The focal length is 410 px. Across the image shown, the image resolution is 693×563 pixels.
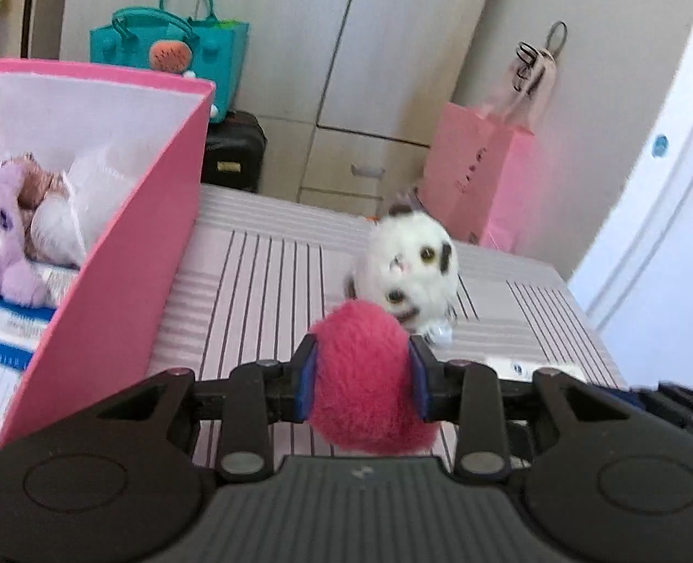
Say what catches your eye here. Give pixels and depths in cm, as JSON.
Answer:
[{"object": "fluffy red pom-pom", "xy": [363, 381], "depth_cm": 12.8}, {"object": "pink box", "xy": [137, 239], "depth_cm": 14.4}, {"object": "striped bed cover", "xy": [256, 283], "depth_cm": 27.8}]

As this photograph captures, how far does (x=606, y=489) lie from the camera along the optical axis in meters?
0.048

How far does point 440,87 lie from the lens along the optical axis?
0.995 metres

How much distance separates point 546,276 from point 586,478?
0.407m

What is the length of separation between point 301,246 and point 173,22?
50.9cm

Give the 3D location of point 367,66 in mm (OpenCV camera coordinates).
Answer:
(50, -535, 922)

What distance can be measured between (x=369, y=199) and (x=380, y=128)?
0.740 ft

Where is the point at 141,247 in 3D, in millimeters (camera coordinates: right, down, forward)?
(-84, -13, 152)

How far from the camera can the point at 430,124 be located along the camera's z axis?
1.066 meters

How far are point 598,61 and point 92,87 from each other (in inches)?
28.73

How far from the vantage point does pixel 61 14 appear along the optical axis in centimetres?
69.6

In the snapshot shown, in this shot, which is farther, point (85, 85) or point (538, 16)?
point (538, 16)

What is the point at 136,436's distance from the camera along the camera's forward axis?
0.065 meters

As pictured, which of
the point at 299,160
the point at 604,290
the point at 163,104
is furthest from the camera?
the point at 299,160

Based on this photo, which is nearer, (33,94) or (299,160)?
(33,94)

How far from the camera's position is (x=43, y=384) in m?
0.073

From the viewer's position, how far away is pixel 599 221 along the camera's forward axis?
0.540m

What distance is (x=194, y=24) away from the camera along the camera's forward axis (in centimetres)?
69.3
